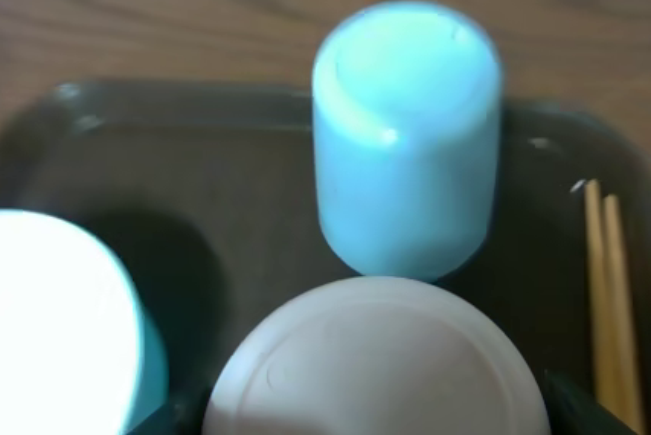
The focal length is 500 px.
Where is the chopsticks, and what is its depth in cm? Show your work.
Position in the image: (613, 309)
Endpoints: (591, 311), (632, 307)
Size in pixels = sqrt((632 - 591)^2 + (311 - 307)^2) = 41 px
True size: about 1.5 cm
Distance = focal length * true size / size in pixels = 500 * 1.5 / 41 = 18.3 cm
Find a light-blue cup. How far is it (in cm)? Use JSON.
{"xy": [404, 125], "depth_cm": 13.9}
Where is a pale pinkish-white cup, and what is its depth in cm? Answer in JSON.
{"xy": [377, 393], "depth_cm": 7.6}
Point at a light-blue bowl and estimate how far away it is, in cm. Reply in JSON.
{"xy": [6, 345], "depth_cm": 19.4}
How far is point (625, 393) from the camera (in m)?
0.175
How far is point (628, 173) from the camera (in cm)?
22.1
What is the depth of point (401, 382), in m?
0.076
